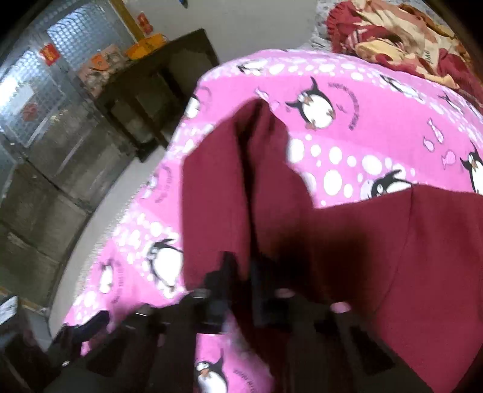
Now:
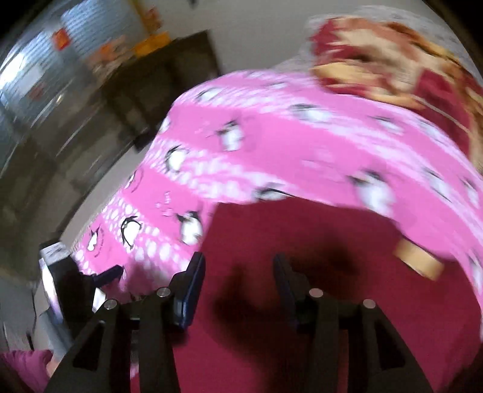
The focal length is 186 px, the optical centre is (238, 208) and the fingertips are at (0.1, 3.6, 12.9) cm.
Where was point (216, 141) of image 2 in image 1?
[291, 116]
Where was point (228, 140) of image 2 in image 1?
[310, 114]
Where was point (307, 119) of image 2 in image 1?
[403, 92]
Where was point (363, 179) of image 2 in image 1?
[472, 163]
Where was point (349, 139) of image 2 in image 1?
[449, 118]
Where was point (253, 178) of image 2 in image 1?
[367, 165]
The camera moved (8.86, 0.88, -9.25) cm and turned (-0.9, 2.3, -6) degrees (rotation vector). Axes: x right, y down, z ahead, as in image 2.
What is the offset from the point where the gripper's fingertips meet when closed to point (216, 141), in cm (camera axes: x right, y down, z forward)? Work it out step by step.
In image 1: (291, 116)
Lens distortion: too large to triangulate
Depth by eye ≈ 26.1 cm
Right of the camera ≈ -3.2 cm
Down from the camera ≈ -9.9 cm
From the fingertips = (right, down, depth) - fingertips = (-3.2, -9.9, 26.1) - (0.1, 3.6, 12.9) = (-3.3, -13.5, 13.2) cm
Would closing now pinch that exact spot? no
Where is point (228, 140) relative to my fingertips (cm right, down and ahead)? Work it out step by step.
In image 1: (310, 114)
Lens distortion: too large to triangulate
Depth by eye ≈ 24.8 cm
Right of the camera ≈ -1.3 cm
Down from the camera ≈ -9.5 cm
From the fingertips = (right, down, depth) - fingertips = (-1.3, -9.5, 24.8) - (0.1, 3.6, 12.9) = (-1.4, -13.1, 11.9) cm
Would closing now pinch that exact spot? no
